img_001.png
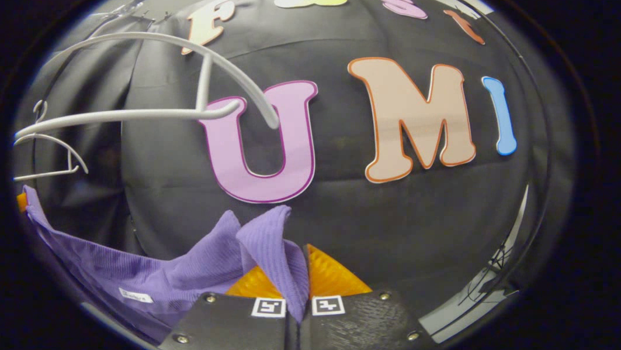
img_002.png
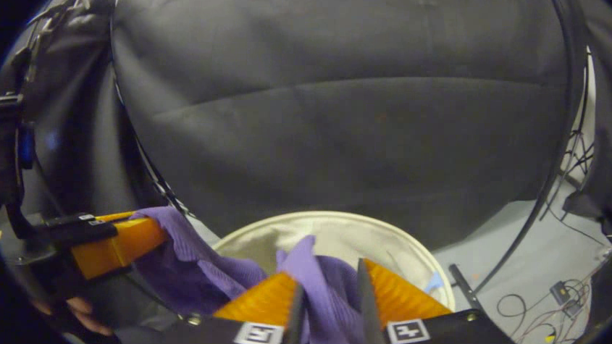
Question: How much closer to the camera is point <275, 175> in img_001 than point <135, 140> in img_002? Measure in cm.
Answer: 13.4

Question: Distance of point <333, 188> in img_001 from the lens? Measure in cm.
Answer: 38.4

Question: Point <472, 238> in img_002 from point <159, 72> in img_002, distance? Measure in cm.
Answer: 143.7

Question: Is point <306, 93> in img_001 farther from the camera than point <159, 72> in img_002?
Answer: No.

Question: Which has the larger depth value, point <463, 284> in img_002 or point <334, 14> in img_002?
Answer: point <463, 284> in img_002

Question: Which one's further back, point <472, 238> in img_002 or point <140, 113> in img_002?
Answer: point <472, 238> in img_002

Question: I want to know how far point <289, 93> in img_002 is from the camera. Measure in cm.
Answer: 46.0

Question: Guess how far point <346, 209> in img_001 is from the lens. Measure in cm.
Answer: 38.7

